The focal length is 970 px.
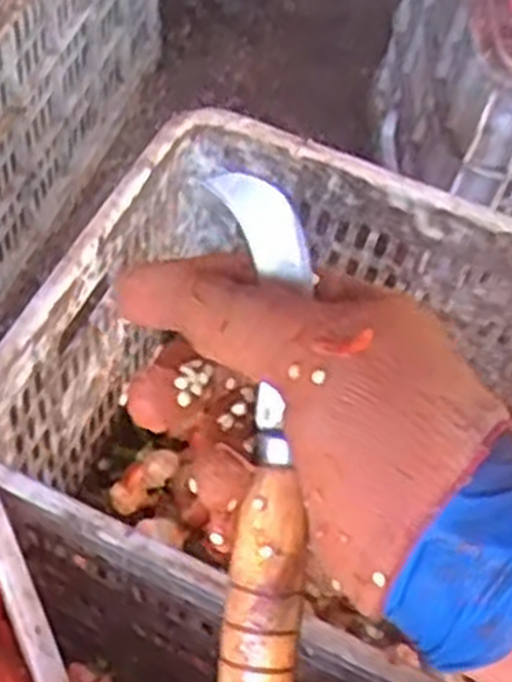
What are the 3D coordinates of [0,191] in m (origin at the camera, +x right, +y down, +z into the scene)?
(-0.243, -0.141, 0.924)

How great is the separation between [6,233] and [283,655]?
727 millimetres

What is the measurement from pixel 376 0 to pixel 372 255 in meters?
0.607

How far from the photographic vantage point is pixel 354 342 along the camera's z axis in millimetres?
289

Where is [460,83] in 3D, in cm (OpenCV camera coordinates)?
(16.9, -21.5, 90.6)

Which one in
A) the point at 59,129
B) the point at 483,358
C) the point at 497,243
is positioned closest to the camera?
the point at 497,243

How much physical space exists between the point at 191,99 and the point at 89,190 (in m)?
0.187

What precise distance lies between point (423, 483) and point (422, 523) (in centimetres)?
1.1

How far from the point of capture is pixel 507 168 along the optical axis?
0.906m

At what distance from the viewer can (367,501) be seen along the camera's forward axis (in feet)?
0.927

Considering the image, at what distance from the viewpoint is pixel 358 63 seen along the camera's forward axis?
1.259 m

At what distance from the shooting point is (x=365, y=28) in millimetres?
1283

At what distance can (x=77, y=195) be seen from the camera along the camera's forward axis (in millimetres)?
1089

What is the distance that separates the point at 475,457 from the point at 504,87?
2.044ft

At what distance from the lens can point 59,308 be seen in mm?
661

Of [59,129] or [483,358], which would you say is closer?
[483,358]

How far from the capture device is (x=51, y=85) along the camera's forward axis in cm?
96.0

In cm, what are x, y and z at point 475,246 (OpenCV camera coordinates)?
(15.6, -6.5, 75.2)

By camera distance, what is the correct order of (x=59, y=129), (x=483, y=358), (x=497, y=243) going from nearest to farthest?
(x=497, y=243) < (x=483, y=358) < (x=59, y=129)

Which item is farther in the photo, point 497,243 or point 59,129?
point 59,129

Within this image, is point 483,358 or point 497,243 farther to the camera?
point 483,358

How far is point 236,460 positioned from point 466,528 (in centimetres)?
7.5

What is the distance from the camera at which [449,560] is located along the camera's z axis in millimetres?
279
